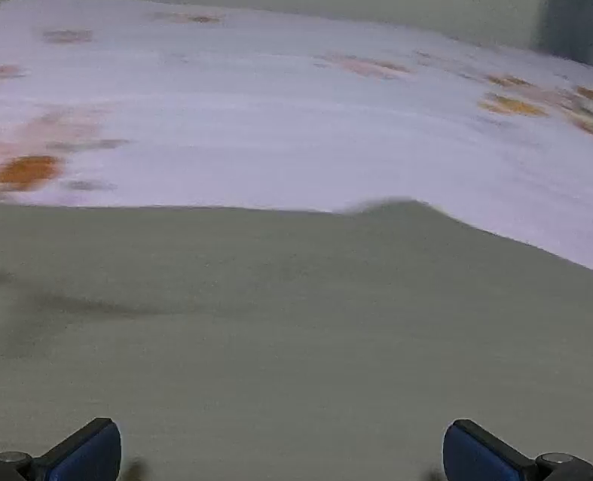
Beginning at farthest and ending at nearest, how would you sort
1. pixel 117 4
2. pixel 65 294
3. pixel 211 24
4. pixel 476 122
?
1. pixel 117 4
2. pixel 211 24
3. pixel 476 122
4. pixel 65 294

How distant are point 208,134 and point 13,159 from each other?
0.166 m

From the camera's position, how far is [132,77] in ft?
2.033

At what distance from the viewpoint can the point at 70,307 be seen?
9.04 inches

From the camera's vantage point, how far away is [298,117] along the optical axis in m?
0.527

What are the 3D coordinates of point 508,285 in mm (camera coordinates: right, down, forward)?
(115, 23, 292)

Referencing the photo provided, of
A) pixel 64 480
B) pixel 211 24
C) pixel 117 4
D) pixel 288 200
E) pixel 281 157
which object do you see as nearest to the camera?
pixel 64 480

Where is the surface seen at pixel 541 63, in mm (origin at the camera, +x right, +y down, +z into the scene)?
(538, -400, 1126)

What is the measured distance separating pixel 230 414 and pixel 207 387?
0.015 meters

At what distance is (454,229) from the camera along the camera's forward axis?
0.324 m

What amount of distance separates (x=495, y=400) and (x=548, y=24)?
1814 mm

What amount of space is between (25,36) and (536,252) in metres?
0.828

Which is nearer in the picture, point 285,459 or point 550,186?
point 285,459

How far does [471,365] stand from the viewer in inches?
9.31

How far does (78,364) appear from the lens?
0.668 ft

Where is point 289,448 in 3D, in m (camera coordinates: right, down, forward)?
(-0.002, 0.071, 0.185)

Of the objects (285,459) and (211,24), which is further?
(211,24)

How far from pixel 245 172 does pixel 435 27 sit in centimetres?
150.8

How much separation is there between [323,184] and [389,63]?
46.9 cm

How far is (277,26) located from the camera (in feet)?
3.256

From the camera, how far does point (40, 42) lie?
0.768 meters

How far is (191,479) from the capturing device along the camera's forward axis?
0.549 feet

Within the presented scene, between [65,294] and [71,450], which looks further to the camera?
[65,294]
